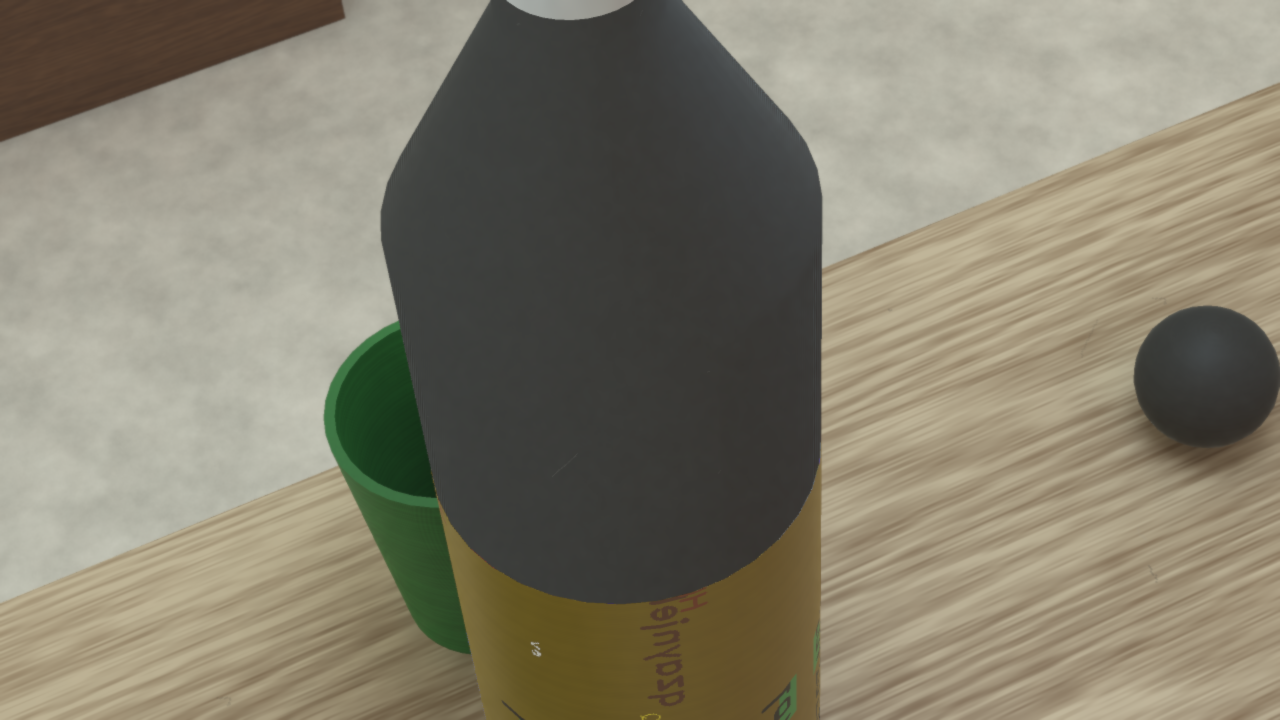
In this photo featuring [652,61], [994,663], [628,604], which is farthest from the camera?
[994,663]

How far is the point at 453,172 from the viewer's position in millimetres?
421

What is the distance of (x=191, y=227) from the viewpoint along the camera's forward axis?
204.9 cm

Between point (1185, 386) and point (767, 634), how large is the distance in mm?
204

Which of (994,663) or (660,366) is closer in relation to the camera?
(660,366)

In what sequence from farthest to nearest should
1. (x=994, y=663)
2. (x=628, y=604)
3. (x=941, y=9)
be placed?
(x=941, y=9)
(x=994, y=663)
(x=628, y=604)

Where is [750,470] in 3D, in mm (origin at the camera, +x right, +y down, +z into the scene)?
(23, 23, 462)

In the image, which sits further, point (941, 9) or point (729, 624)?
point (941, 9)

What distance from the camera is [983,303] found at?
2.399ft

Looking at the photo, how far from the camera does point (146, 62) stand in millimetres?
2138

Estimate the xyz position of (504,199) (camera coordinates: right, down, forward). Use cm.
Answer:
(-2.5, -2.9, 41.4)

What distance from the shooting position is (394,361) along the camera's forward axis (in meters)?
0.63

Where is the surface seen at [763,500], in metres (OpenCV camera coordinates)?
(0.026, 0.029, 0.474)

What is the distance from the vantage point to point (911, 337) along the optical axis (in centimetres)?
72.4

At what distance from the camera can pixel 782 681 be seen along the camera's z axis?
0.54 m

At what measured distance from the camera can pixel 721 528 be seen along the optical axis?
47.0cm

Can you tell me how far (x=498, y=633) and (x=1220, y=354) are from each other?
25.6cm

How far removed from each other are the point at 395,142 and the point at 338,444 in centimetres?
152.7

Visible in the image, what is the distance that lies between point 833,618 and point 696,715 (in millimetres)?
144

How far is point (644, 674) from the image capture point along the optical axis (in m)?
0.51

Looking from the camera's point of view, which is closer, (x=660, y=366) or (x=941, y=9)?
(x=660, y=366)

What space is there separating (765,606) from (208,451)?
143.4 cm

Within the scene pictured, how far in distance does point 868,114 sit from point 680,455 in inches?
65.91
